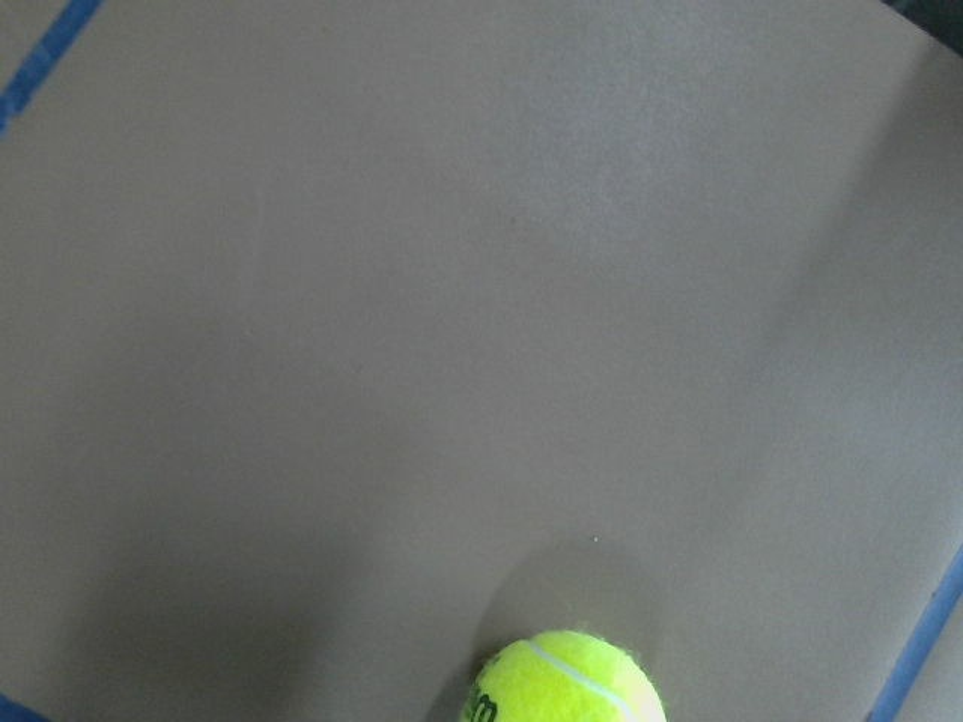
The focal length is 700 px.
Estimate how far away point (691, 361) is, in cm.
27.3
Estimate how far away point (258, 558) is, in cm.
25.6
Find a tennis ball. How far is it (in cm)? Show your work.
Pixel: (552, 676)
Edge pixels: (479, 676), (646, 676)
Size in pixels = 646 − 479 = 167 px
Physical size ≈ 5.5 cm
Depth = focal length × physical size ÷ size in pixels = 700 × 5.5 ÷ 167 = 23.1 cm
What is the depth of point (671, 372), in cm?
27.2
